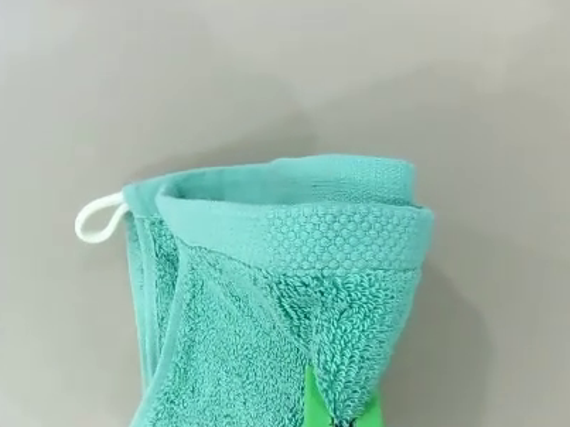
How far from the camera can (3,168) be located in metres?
0.286

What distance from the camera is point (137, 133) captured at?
261mm

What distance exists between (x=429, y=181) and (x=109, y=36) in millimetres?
188

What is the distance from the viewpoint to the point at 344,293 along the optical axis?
0.121 m

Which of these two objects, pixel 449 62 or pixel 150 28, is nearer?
pixel 449 62

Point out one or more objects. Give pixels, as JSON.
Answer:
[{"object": "mint green towel", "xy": [255, 344]}]

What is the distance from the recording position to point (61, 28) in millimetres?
274

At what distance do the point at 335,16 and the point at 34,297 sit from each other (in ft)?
0.756

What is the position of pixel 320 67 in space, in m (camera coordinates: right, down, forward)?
(0.016, -0.070, 0.238)

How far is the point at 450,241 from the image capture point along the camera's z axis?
0.225m

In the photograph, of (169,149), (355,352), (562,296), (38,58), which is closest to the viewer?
(355,352)

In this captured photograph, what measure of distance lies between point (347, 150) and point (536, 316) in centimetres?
11.8

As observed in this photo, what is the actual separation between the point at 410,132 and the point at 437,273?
66mm

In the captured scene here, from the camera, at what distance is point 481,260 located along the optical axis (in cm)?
22.2

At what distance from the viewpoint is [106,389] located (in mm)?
272

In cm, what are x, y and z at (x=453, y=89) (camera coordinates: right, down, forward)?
(7.6, -5.8, 22.3)

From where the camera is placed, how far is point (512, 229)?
0.715ft

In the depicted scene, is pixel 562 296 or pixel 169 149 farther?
pixel 169 149
